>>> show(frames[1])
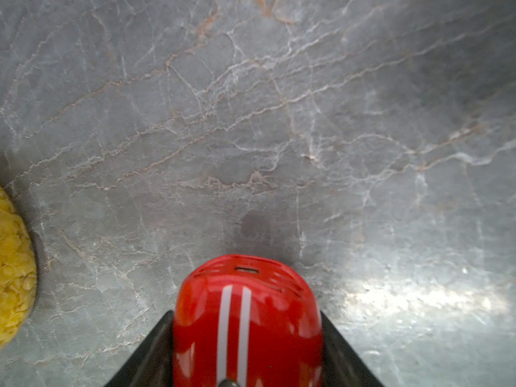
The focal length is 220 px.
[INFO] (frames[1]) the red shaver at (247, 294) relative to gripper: Right 0.1 cm, up 3.1 cm and back 1.4 cm
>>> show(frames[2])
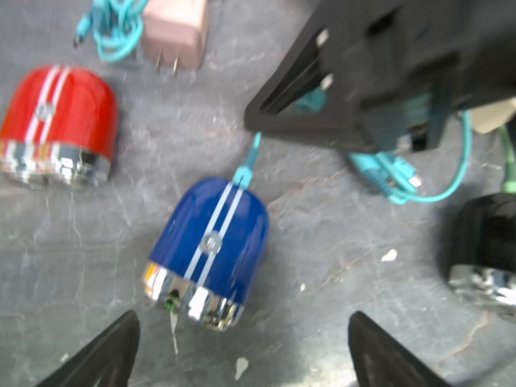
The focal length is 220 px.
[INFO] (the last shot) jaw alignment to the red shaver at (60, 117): Left 10.1 cm and up 7.1 cm
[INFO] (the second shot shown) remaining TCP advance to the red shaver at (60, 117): 6.2 cm
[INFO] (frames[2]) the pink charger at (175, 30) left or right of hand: Left
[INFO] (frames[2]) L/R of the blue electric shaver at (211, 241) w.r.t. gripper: Left
